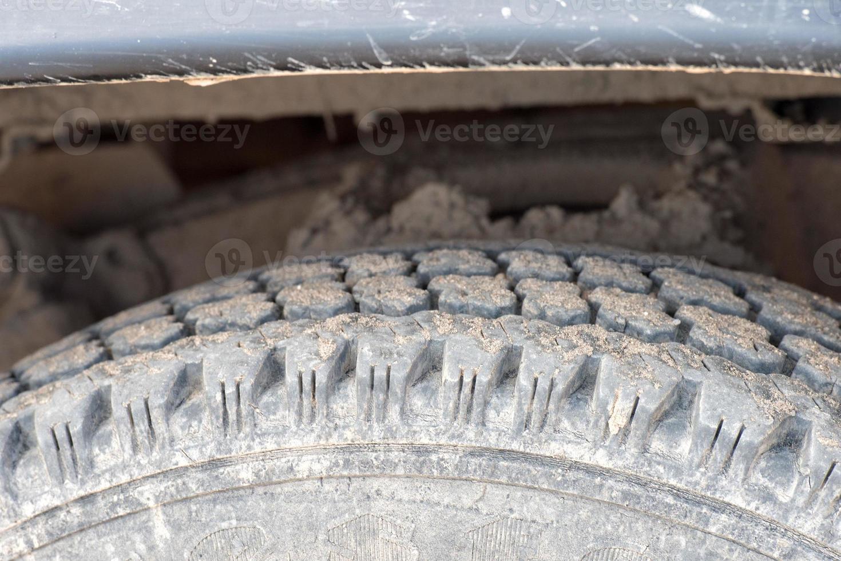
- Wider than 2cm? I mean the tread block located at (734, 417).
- Yes
